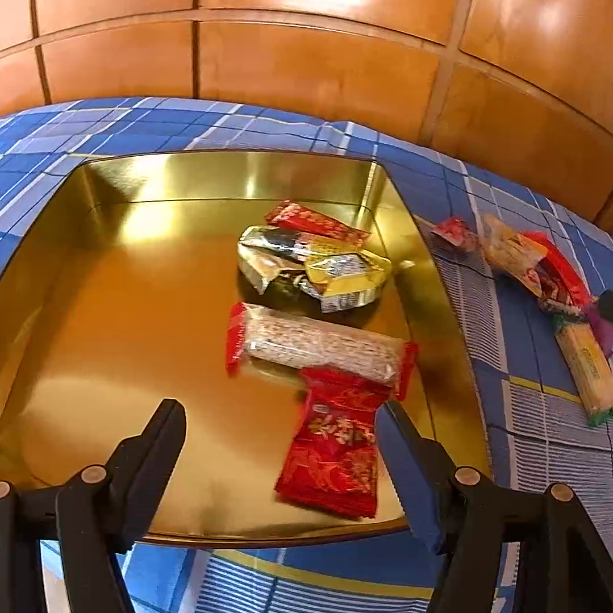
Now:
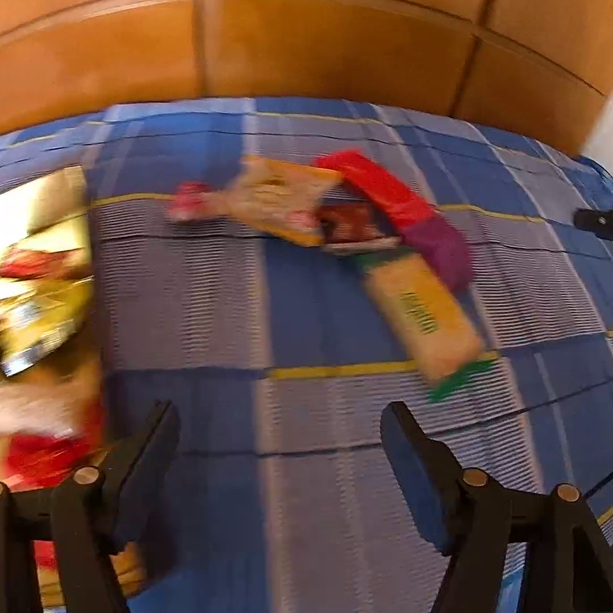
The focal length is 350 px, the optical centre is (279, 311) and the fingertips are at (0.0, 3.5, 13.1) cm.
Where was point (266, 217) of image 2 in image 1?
[514, 266]
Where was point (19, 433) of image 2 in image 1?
[326, 366]
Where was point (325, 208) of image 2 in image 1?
[540, 272]
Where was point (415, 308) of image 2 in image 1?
[589, 360]
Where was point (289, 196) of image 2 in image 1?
[525, 255]
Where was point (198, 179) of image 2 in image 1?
[455, 217]
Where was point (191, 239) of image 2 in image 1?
[450, 263]
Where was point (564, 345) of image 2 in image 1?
out of view
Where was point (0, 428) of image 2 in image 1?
[298, 358]
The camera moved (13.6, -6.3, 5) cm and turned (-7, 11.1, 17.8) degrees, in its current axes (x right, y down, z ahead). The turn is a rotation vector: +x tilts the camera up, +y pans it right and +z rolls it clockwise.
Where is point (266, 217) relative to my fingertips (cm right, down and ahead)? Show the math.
Same point in image 1: (514, 266)
Lens distortion: too large to triangulate
Estimated depth ≈ 23.1 cm
Right of the camera = (x - centre x) × depth / focal length = (266 - 279) × 23.1 / 350 = -0.9 cm
Down from the camera = (y - centre y) × depth / focal length = (217 - 311) × 23.1 / 350 = -6.2 cm
From the fingertips = (right, down, depth) - fingertips = (-0.9, -6.2, 23.1) - (0.0, 3.5, 13.1) = (-0.9, -9.7, 10.0) cm
Between the fingers? no
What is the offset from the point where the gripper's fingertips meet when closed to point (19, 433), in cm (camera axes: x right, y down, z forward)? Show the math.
Same point in image 1: (326, 366)
Lens distortion: too large to triangulate
Estimated depth ≈ 14.5 cm
Right of the camera ≈ -14.4 cm
Down from the camera ≈ 6.7 cm
From the fingertips = (right, down, depth) - fingertips = (-14.4, 6.7, 14.5) - (0.0, 3.5, 13.1) = (-14.4, 3.2, 1.4) cm
Between the fingers? no
